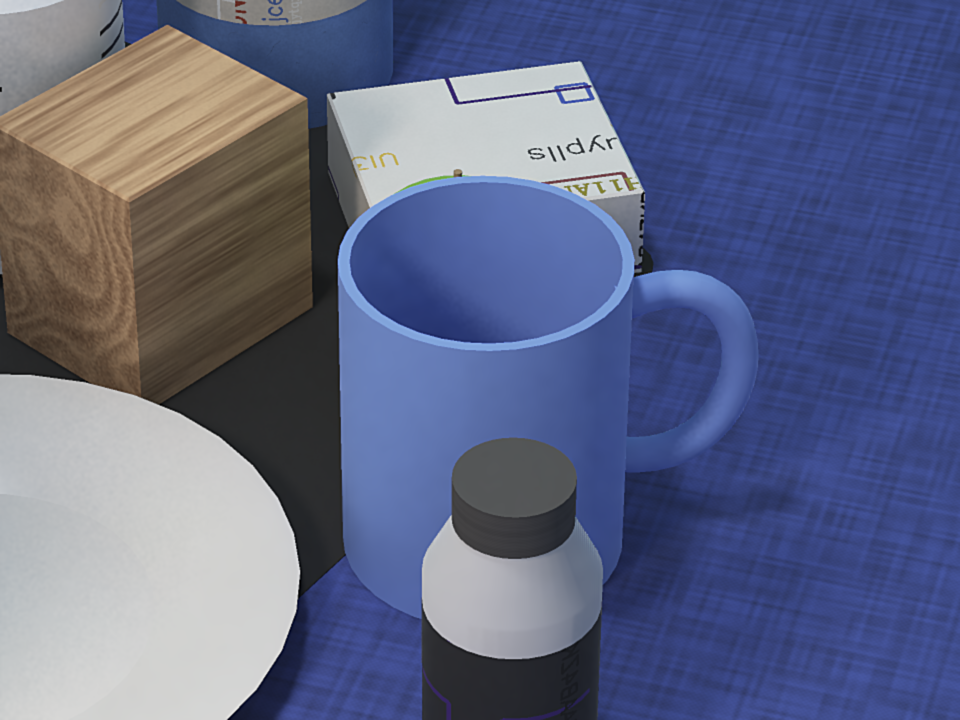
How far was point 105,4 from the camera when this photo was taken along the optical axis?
1.043 metres

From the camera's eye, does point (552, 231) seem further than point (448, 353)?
Yes

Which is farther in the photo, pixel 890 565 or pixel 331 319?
pixel 331 319

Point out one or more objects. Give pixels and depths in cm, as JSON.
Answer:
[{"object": "bottle", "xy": [512, 592], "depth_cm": 86.2}, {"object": "block", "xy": [155, 215], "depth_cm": 99.7}]

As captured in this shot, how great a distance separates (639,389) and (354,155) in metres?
0.116

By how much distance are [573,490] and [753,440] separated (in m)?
0.176

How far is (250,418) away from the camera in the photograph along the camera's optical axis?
1032 mm

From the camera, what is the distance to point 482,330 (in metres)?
0.993

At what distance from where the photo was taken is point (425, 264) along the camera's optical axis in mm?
975

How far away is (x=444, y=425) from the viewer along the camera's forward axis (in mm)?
921

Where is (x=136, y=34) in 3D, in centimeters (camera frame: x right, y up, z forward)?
(-11.4, 10.8, 119.3)

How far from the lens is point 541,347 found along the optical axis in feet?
2.976

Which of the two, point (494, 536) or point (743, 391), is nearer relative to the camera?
point (494, 536)

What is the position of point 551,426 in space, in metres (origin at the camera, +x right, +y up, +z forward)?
(0.018, -0.017, 0.925)

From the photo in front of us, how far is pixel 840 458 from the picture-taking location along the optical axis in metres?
1.021

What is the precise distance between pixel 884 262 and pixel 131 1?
11.03 inches

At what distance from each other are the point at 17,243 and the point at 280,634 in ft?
0.542

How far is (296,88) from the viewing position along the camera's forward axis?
113.8cm
